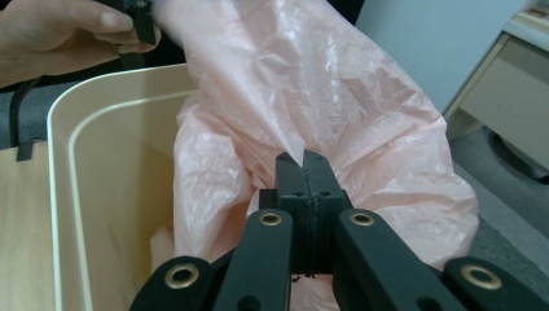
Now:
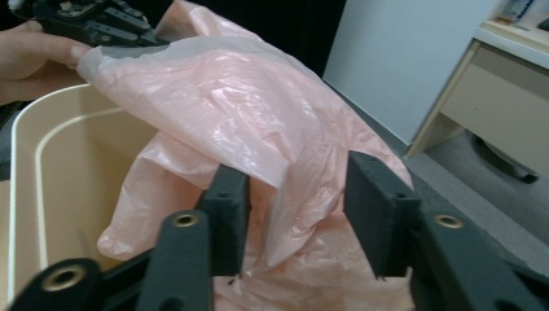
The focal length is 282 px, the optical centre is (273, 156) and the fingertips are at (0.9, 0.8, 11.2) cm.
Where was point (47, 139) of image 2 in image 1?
[79, 129]
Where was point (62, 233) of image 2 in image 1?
[96, 230]
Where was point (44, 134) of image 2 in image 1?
[77, 123]
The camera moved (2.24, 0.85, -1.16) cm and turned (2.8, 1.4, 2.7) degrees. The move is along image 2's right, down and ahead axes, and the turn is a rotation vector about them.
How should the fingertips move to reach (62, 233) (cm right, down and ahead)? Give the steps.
In image 1: (96, 230)
Lens distortion: small
Without the rotation = (96, 230) rotated by (-2.8, -1.4, -2.7) degrees = (88, 255)
Parallax in x = 88 - 62 = 26 px
Pixels from centre = 88 - 273 = -185 px
Depth = (focal length · move right - pixels from centre · move ahead) / parallax = (282 · 2.24 - (-185) · (-1.16)) / 26 = (631.68 - 214.6) / 26 = 417.08 / 26 = 16.0 cm
Right of the camera ≈ -12.1 cm
Down from the camera ≈ 4.5 cm
From the fingertips = (right, down, depth) - fingertips = (-12.1, 4.5, 16.0) - (0.9, 0.8, 11.2) = (-13.0, 3.7, 4.8) cm
Would closing now pinch that exact spot? no
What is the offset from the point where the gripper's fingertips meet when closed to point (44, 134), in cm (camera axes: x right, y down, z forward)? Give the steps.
In image 1: (77, 123)
Lens distortion: small
Without the rotation = (77, 123) rotated by (-2.8, -1.4, -2.7) degrees = (66, 146)
Parallax in x = 66 - 44 = 22 px
Pixels from centre = 66 - 273 = -207 px
Depth = (focal length · move right - pixels from centre · move ahead) / parallax = (282 · 2.24 - (-207) · (-1.16)) / 22 = (631.68 - 240.12) / 22 = 391.56 / 22 = 17.8 cm
Right of the camera = (x - centre x) · depth / focal length = (44 - 273) · 17.8 / 282 = -14.5 cm
Down from the camera = (y - centre y) · depth / focal length = (134 - 156) · 17.8 / 282 = -1.4 cm
From the fingertips = (right, down, depth) - fingertips = (-14.5, -1.4, 17.8) - (0.9, 0.8, 11.2) = (-15.4, -2.2, 6.6) cm
Would closing now pinch that exact spot? no
